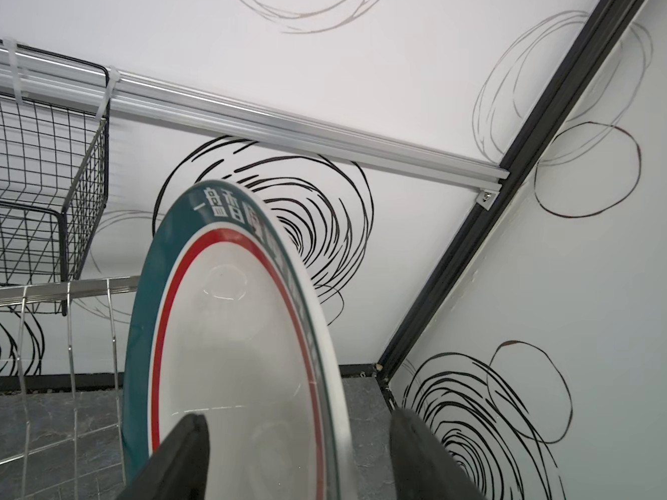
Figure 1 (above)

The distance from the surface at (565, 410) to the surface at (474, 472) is one hundred eighty-six millimetres.
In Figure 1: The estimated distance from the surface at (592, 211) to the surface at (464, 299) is two hundred twenty-two millimetres.
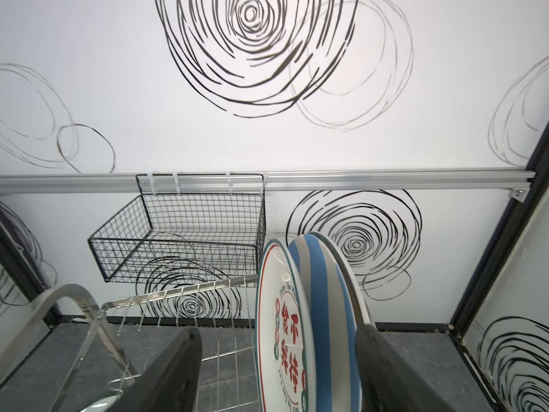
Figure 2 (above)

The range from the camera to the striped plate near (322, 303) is two hundred five millimetres.
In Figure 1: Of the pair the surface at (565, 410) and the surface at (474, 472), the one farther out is the surface at (474, 472).
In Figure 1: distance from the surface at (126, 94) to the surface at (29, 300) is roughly one hundred ninety-six millimetres
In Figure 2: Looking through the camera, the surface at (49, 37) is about three hundred ninety-seven millimetres away.
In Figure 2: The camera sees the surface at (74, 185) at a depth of five hundred six millimetres.
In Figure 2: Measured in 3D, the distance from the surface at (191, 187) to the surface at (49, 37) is three hundred twenty-nine millimetres.
